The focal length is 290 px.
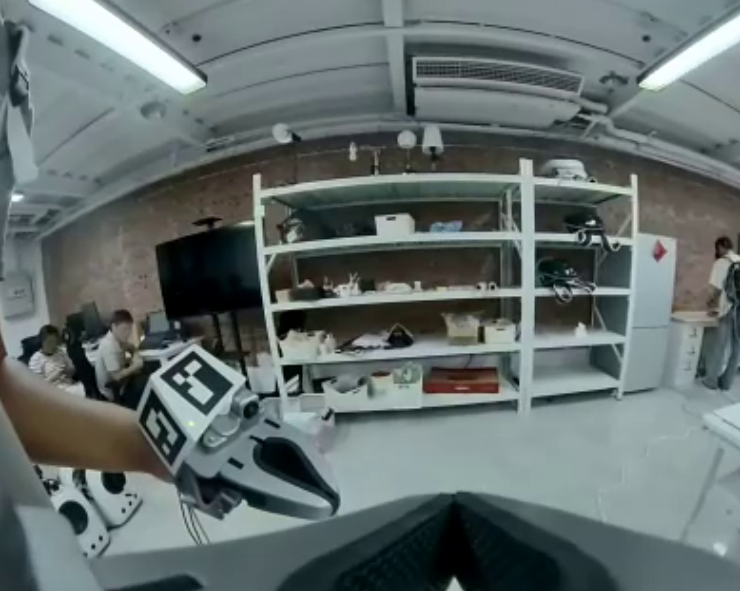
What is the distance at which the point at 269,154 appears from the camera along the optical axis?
2708 mm

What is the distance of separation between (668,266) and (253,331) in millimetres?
3748

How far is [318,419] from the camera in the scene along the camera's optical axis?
187.2 cm

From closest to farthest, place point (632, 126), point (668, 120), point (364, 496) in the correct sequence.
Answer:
point (364, 496)
point (668, 120)
point (632, 126)

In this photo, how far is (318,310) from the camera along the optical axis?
261.8 cm

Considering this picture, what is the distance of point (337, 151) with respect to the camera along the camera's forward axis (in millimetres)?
2609

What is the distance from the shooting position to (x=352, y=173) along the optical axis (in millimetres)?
2593

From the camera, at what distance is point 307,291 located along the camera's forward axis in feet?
6.74

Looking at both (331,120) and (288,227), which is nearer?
(288,227)

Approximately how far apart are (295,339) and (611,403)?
8.316 ft

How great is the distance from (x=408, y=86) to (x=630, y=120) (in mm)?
2202

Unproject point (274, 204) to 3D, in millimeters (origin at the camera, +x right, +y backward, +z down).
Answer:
(-832, -2578, -788)

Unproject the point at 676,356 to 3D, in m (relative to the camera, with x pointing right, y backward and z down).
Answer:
(2.785, -1.654, 0.445)

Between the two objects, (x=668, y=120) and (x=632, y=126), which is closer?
(x=668, y=120)

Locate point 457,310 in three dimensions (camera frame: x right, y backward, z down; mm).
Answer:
(745, -2416, 119)

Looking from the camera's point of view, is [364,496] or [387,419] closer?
[364,496]

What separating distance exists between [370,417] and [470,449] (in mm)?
873

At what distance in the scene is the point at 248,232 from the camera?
237.2 centimetres

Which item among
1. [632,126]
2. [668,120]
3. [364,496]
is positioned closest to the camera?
[364,496]

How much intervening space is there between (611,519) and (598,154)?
304.3cm

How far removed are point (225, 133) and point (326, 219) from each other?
1601mm

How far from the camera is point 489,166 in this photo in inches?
93.49

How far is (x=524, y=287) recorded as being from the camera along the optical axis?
1.84 metres
